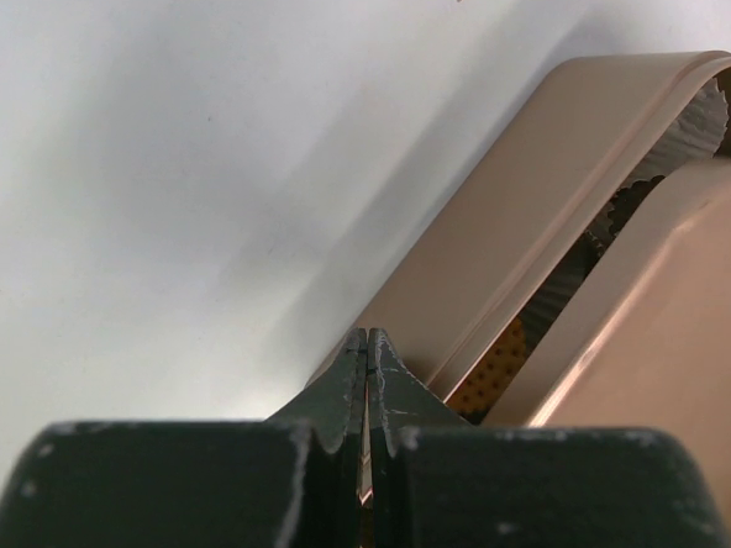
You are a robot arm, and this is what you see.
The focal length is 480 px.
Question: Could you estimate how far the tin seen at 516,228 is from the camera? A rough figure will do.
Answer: About 15 cm.

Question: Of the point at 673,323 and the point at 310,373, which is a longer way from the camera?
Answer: The point at 310,373.

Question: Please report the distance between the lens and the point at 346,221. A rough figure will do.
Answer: About 17 cm.

